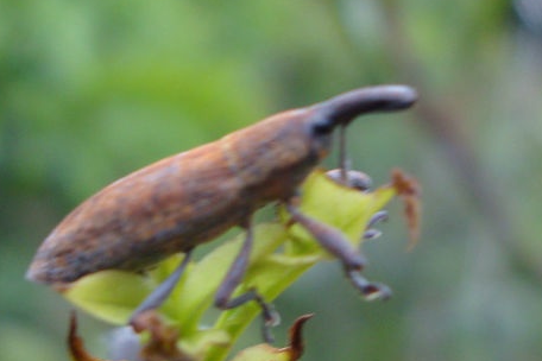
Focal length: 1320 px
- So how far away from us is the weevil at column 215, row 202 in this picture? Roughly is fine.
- 6 centimetres.
